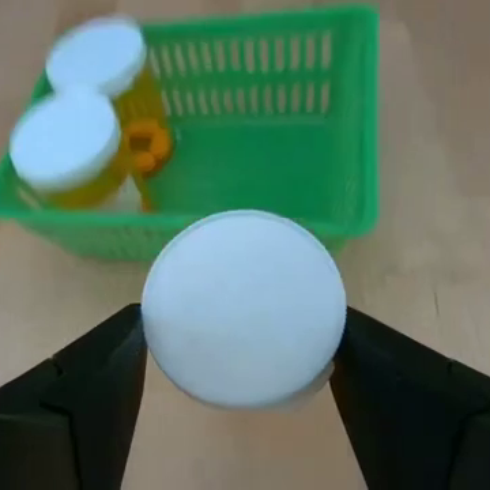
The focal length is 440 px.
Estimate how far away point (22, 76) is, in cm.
31.4
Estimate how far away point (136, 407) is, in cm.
9.4
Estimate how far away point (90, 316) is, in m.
0.207
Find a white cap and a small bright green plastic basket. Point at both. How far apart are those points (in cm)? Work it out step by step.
White cap: pixel (242, 297), depth ~ 9.8 cm
Small bright green plastic basket: pixel (267, 76), depth ~ 21.8 cm
Difference across the image ~ 10.0 cm
Depth difference = 21.8 - 9.8 = 12.0 cm
Straight-line distance = sqrt(difference across the image**2 + depth difference**2) = sqrt(10.0**2 + 12.0**2) = 15.6 cm
